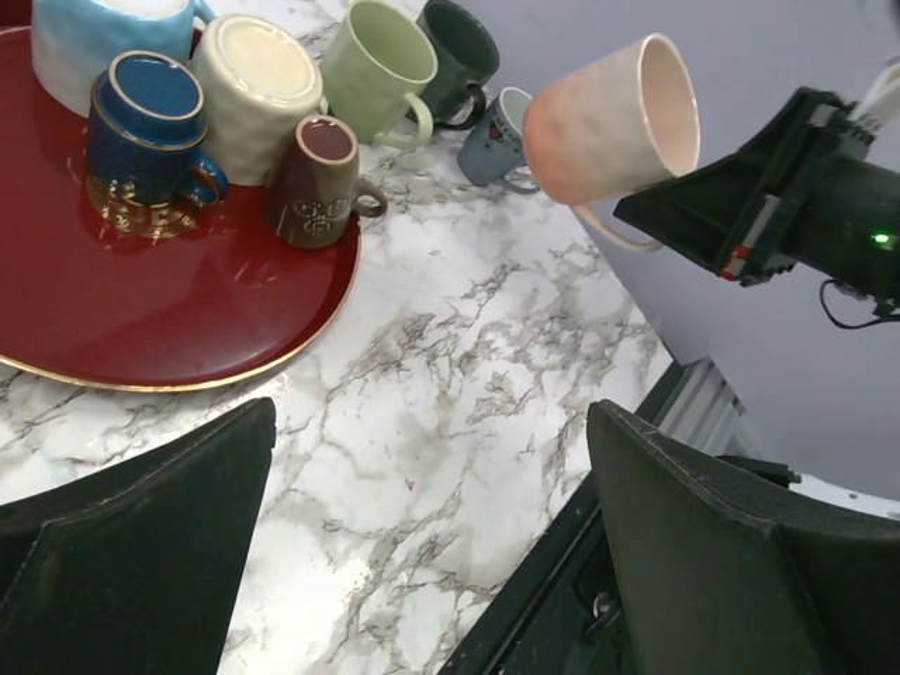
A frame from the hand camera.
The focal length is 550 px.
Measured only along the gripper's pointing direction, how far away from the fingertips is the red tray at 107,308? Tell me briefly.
Still 15.0 cm.

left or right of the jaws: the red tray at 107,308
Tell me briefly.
Left, no doubt.

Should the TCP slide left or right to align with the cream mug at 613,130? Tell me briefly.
Looks like right.

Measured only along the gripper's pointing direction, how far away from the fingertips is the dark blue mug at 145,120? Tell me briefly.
21.7 cm along the approach axis.

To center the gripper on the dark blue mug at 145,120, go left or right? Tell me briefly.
Left, no doubt.

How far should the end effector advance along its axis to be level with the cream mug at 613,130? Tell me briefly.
Still 22.2 cm.

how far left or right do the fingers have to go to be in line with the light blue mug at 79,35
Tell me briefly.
21.2 cm to the left.

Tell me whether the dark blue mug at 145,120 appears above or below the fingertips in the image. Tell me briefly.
In the image, the dark blue mug at 145,120 is above the fingertips.

